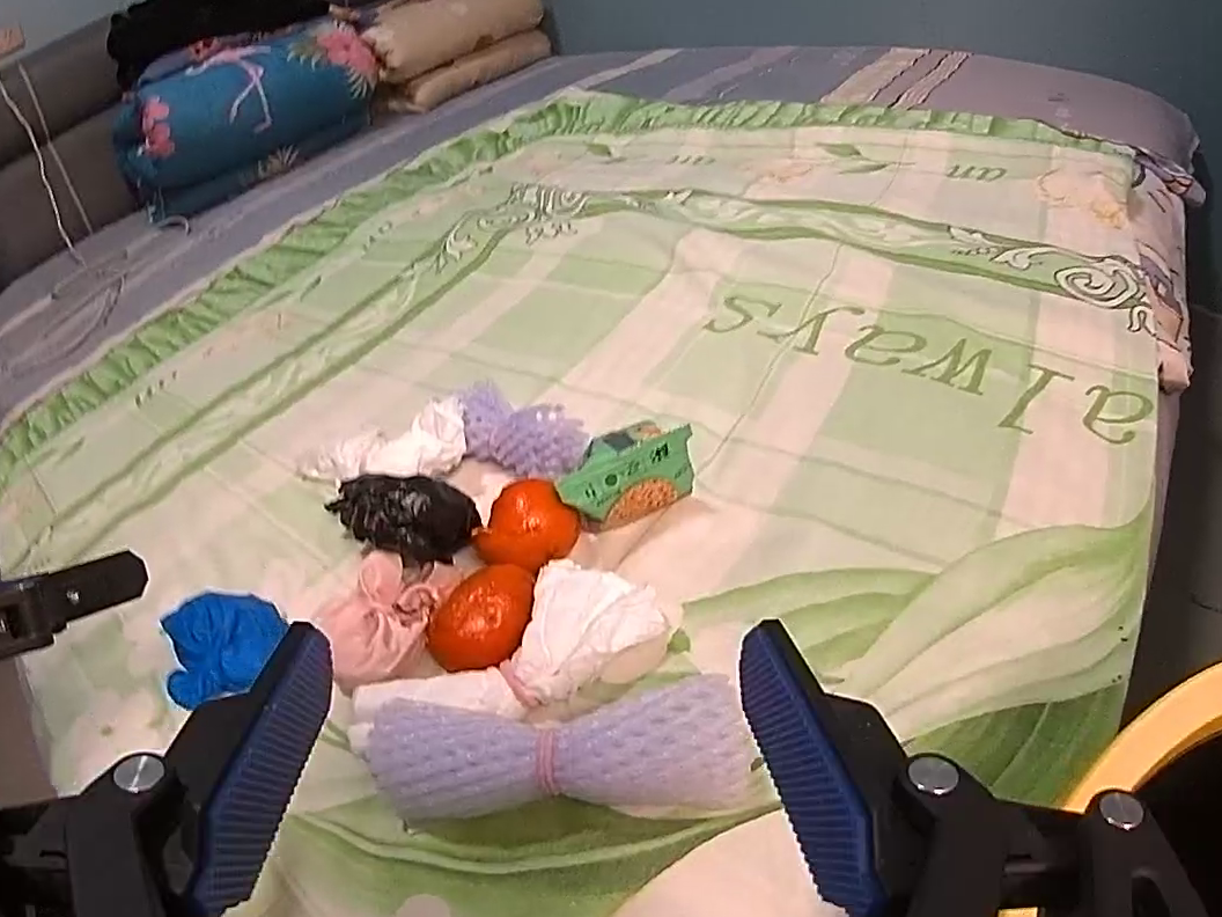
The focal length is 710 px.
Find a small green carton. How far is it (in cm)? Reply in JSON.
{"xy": [639, 468], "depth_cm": 36.9}
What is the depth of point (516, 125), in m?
1.195
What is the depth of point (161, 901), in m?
0.056
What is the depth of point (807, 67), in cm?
124.9
